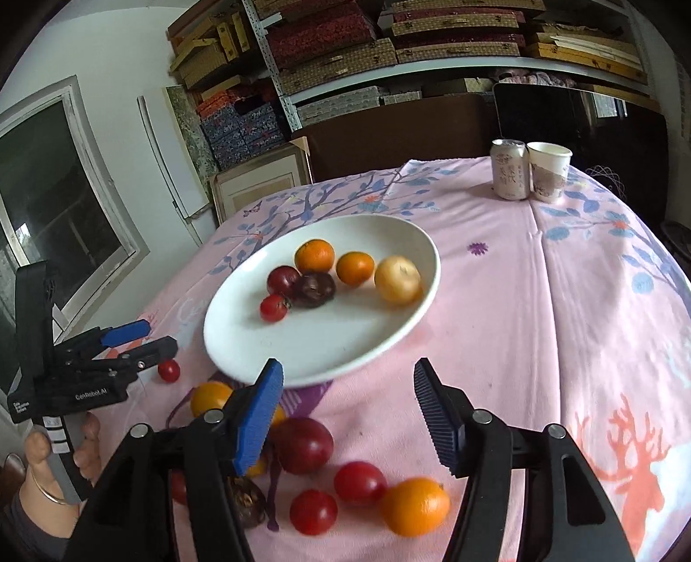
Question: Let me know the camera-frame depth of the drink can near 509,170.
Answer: 32.6 cm

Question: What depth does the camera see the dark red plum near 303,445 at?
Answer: 13.9 cm

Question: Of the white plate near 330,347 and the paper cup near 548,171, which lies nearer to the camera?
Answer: the white plate

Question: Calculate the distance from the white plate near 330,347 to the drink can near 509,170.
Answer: 35.5 cm

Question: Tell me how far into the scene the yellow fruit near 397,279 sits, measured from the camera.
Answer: 22.5 cm

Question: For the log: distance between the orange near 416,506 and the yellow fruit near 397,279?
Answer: 17.1 cm

